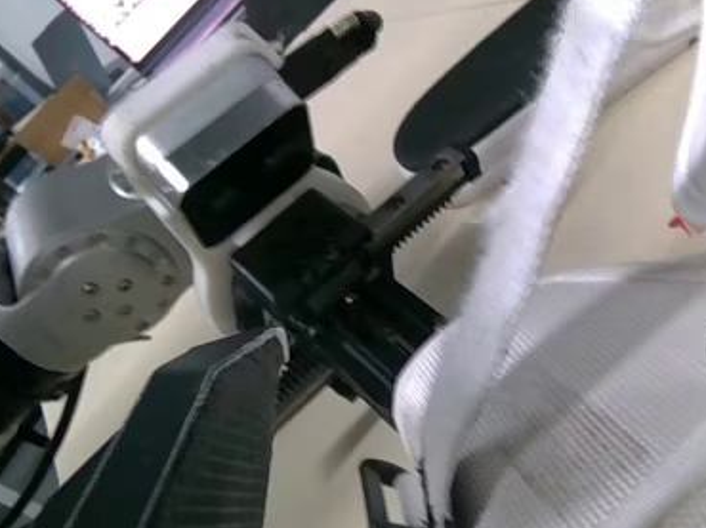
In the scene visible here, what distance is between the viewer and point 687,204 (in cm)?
15.2

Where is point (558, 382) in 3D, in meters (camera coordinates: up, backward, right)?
(-0.022, -0.137, 0.039)

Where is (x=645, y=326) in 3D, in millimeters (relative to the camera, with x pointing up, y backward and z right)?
(-12, -137, 56)

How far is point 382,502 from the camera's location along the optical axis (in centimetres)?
15.4

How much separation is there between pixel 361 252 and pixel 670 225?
107 mm

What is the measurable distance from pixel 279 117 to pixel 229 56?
19mm

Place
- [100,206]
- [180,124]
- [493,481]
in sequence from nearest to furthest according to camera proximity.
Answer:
1. [493,481]
2. [180,124]
3. [100,206]

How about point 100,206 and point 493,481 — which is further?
point 100,206

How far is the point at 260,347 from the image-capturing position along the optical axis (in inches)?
3.87

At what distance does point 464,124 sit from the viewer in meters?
0.379

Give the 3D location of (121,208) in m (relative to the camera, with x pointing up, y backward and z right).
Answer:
(0.018, -0.259, -0.076)

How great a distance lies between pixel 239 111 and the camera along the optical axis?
190 millimetres

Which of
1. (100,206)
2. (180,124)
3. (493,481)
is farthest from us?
(100,206)

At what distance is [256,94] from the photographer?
19.1cm

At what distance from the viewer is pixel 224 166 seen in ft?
0.625

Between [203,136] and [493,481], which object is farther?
[203,136]

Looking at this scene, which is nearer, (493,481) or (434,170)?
(493,481)

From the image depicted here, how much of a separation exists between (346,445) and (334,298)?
3.65 inches

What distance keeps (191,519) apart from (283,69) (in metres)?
0.173

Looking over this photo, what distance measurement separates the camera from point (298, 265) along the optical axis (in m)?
0.213

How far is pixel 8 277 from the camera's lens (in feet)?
0.892

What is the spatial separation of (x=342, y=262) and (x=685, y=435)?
120 mm

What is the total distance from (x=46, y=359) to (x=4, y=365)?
1.5 cm
